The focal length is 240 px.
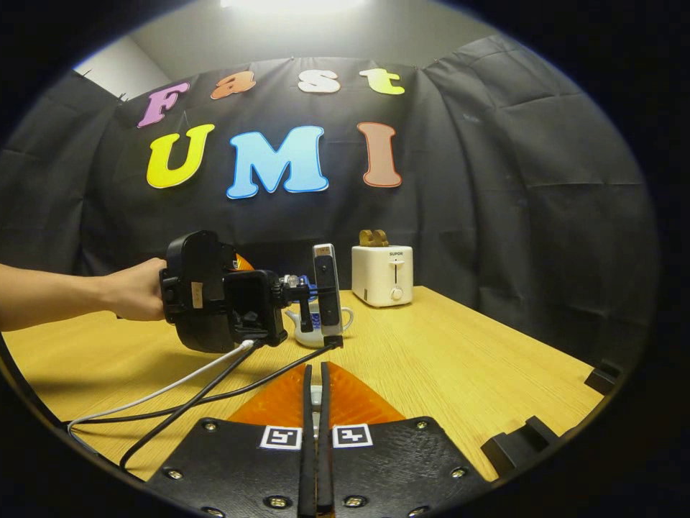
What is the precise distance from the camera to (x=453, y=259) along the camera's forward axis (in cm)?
74.8

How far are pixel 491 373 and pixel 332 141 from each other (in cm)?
84.7

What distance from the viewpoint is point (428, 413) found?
0.562 feet

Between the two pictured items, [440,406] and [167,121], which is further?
[167,121]

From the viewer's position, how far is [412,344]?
0.346m

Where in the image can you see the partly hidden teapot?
(300, 336)

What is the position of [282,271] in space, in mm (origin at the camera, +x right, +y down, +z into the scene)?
(-205, 47, 741)

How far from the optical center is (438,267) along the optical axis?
78.2cm

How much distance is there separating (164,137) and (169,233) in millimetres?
490

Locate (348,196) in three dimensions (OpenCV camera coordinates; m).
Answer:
(0.015, -0.240, 0.750)

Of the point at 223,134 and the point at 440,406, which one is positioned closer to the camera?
the point at 440,406

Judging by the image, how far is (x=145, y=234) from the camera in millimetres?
627

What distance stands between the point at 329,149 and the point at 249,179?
0.302 m

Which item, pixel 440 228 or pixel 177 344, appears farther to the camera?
pixel 440 228

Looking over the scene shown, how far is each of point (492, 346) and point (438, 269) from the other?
0.508 m

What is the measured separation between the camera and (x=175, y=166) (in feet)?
2.064

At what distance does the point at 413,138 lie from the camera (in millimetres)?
780

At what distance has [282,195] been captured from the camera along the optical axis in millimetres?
712

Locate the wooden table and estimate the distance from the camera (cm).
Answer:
[463, 374], 23.4 cm
